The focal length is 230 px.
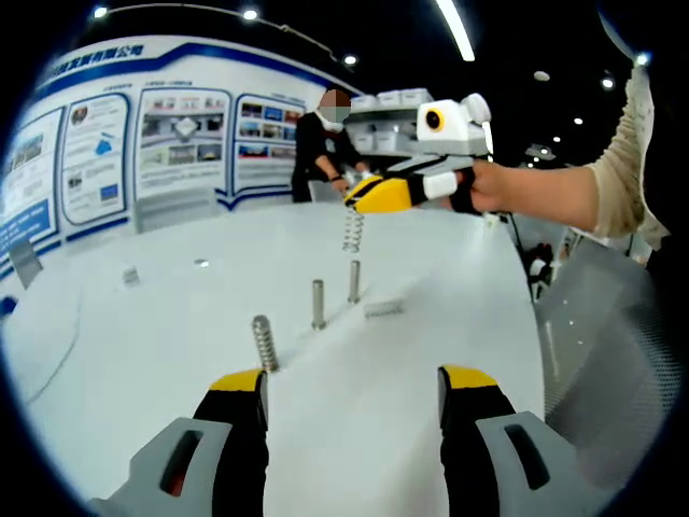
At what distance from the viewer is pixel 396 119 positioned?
7.673ft

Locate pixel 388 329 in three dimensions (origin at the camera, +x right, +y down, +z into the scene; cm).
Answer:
(4.7, 7.6, 25.7)

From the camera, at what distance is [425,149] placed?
0.237 m

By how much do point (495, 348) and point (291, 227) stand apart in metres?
0.658

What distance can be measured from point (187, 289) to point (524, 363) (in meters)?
0.483

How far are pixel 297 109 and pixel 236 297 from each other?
2728mm

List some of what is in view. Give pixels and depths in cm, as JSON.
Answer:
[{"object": "pins", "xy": [318, 305], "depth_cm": 24.1}]

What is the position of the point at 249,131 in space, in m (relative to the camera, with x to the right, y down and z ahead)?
(-0.996, -1.325, 1.867)

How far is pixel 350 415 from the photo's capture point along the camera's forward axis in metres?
0.149

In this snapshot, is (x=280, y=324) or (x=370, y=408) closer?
(x=370, y=408)

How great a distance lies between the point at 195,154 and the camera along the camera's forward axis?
1.527m

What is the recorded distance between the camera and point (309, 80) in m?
2.173

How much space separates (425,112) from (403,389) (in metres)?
0.280

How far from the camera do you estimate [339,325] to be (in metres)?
0.260

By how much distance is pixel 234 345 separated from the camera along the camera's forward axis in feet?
0.689

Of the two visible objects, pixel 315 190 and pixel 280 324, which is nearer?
pixel 280 324

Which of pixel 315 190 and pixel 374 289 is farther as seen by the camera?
pixel 315 190

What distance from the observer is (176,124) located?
1.252 m
